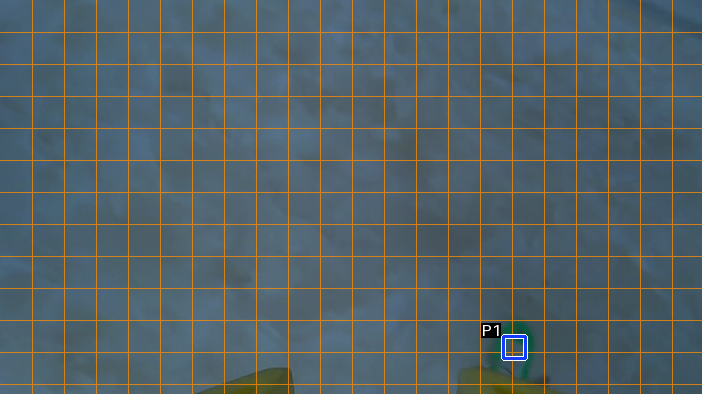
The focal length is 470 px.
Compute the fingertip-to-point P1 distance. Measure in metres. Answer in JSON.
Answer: {"answer_m": 0.178}
